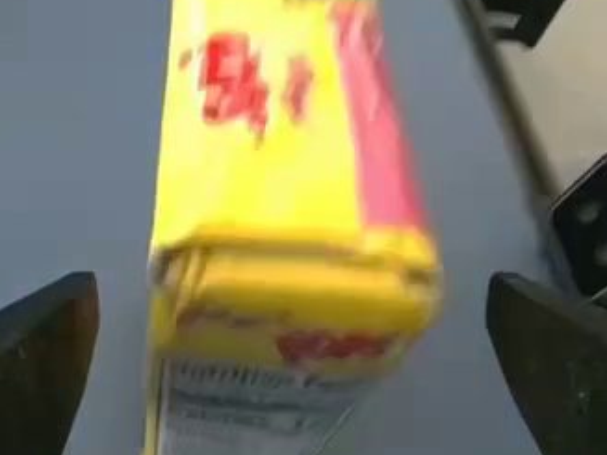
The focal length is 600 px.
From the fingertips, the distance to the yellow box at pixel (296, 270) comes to 3.3 centimeters.
